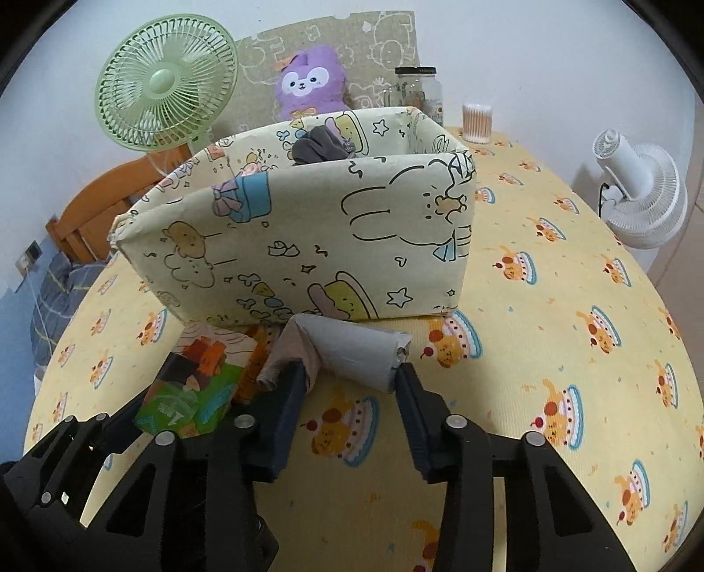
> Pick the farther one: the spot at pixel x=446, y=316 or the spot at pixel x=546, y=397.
the spot at pixel x=446, y=316
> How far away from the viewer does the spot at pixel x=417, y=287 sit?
135 millimeters
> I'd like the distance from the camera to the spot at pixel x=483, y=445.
63 millimeters
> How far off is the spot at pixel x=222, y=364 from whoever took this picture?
119 millimeters
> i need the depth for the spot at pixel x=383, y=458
111 millimeters
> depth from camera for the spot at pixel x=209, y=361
121 millimeters
